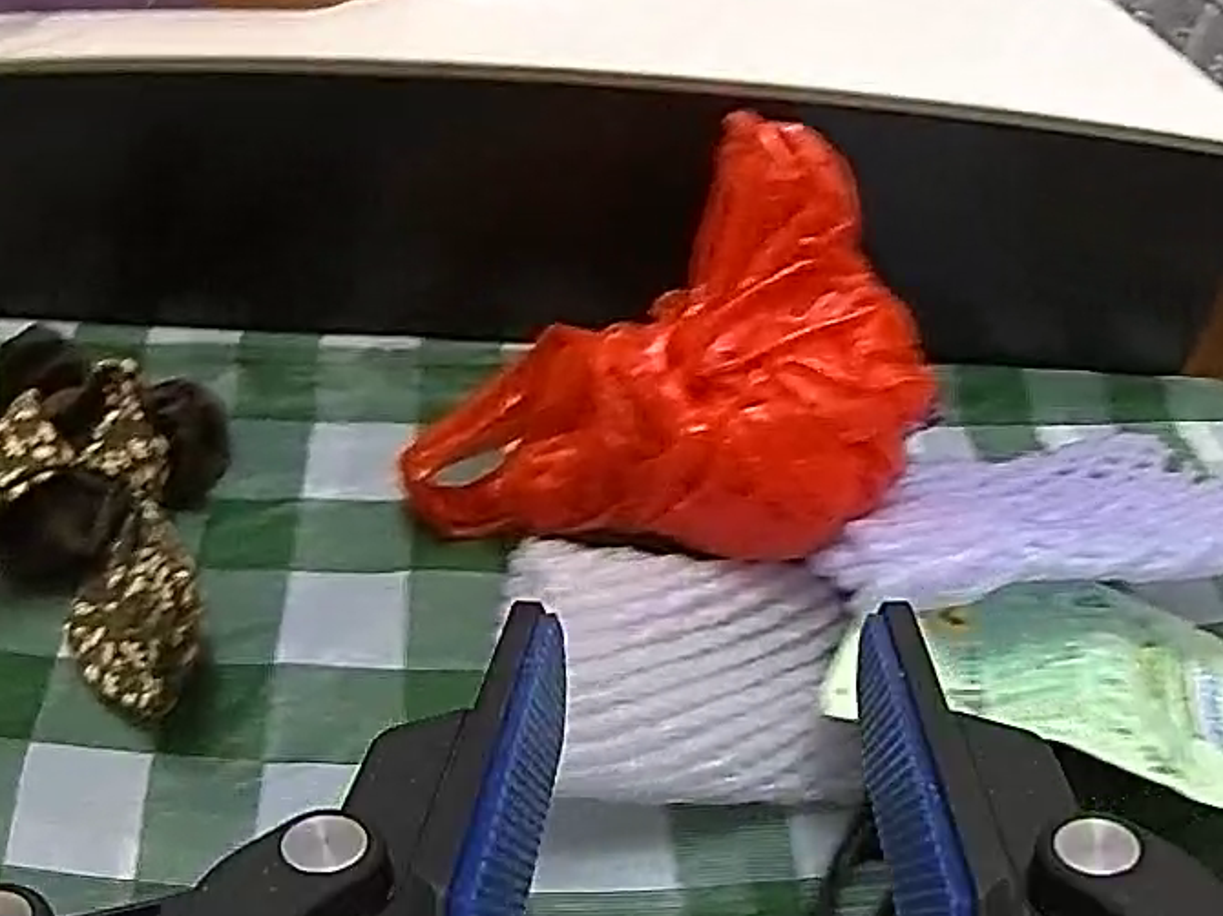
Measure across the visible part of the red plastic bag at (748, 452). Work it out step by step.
Real span ≈ 6.9 cm
Endpoints: (618, 325), (833, 536)
Span in pixels = √((833 − 618)² + (536 − 325)²) = 301 px
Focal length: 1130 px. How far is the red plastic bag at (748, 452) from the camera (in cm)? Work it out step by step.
Distance = focal length × real span / span in pixels = 1130 × 6.9 / 301 = 25.9 cm
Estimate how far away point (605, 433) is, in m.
0.253
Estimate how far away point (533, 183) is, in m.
0.320
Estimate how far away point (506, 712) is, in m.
0.098
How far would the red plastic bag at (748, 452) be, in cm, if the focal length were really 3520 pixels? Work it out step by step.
Distance = focal length × real span / span in pixels = 3520 × 6.9 / 301 = 80.7 cm
